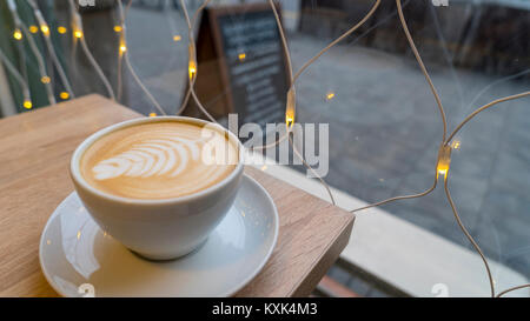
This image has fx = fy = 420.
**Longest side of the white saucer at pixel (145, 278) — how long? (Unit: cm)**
15.0 cm

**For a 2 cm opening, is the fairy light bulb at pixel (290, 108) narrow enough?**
yes

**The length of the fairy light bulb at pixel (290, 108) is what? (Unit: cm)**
3.6 cm

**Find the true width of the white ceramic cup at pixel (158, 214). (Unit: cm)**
8.6 cm

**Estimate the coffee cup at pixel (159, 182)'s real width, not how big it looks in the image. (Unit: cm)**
10.3 cm

